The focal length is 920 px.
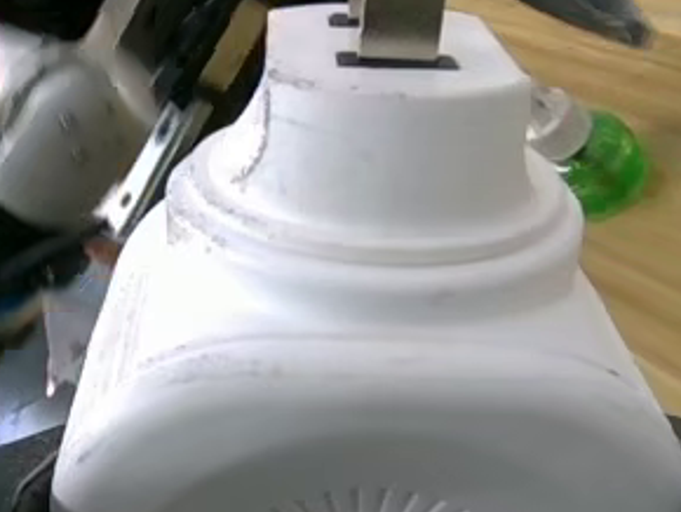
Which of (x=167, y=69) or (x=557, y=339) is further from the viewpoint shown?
(x=167, y=69)

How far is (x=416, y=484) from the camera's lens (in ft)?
0.244

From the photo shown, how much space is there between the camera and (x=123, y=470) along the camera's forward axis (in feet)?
0.232

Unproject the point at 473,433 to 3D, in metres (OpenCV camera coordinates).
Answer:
(0.010, 0.014, 0.072)

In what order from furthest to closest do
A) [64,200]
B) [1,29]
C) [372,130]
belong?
[64,200], [1,29], [372,130]

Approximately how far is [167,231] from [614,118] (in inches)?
15.04

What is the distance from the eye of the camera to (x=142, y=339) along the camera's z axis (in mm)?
76

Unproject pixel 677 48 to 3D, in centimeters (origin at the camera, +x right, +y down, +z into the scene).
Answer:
(16.5, -10.1, 47.7)

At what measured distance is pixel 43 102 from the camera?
0.283 metres

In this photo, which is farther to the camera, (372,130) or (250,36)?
(250,36)

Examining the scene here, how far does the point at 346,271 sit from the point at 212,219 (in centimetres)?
1.4

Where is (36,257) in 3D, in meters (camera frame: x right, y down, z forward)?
(-0.106, 0.001, 0.314)

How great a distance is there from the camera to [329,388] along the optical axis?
0.228 ft

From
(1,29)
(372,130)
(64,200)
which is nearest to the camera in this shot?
(372,130)

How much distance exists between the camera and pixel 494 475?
7.4 cm

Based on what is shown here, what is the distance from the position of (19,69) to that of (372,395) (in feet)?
0.804

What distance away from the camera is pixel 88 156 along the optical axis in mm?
297

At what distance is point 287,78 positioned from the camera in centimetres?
7.4

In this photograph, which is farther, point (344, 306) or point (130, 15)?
point (130, 15)

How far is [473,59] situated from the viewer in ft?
0.261

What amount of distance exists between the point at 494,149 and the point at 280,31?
0.024m
